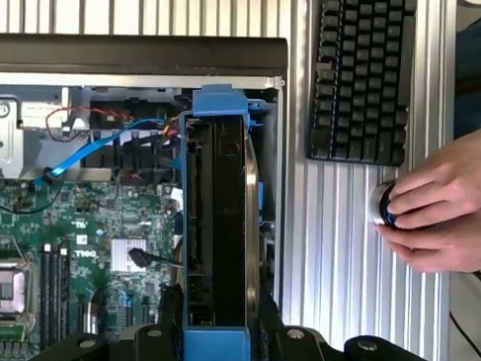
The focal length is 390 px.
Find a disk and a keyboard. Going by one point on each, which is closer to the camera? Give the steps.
Disk: at (214, 210), depth ≈ 13.1 cm
Keyboard: at (363, 33), depth ≈ 49.0 cm
Compare the depths: 13.1 < 49.0
Answer: disk
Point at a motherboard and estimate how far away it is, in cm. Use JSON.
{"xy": [66, 249], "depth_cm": 48.4}
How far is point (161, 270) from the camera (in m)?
0.501
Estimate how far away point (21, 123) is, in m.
0.420
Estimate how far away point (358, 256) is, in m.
0.525
